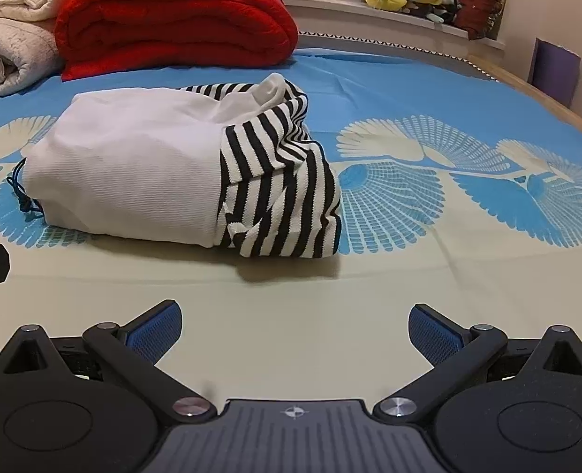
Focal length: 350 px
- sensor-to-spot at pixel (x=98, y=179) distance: 23.8 centimetres
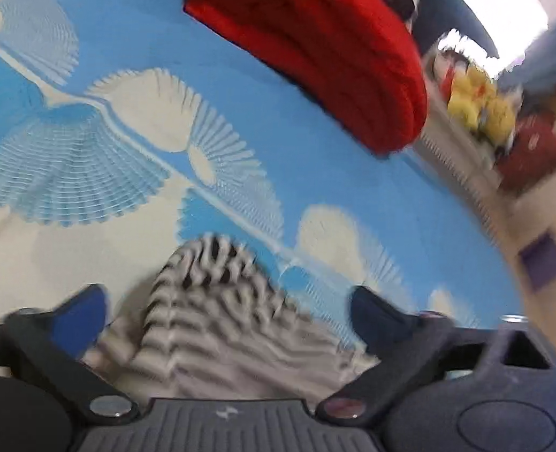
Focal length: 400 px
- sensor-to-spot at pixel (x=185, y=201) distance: 37.7 centimetres
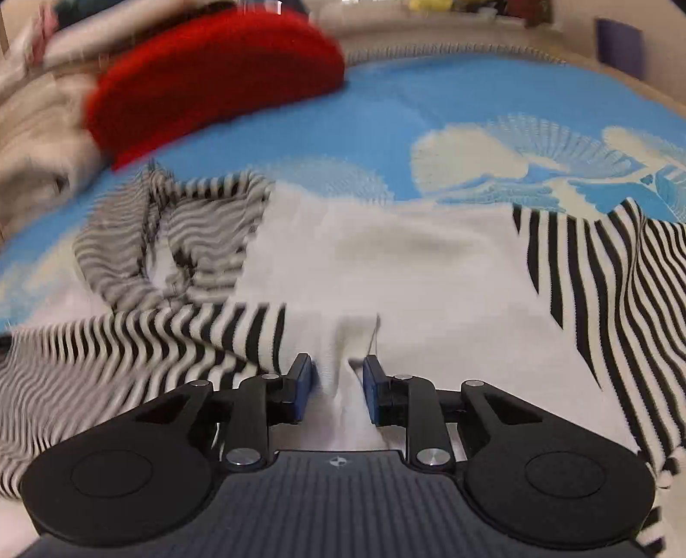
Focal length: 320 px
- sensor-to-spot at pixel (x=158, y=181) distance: 35.0 centimetres
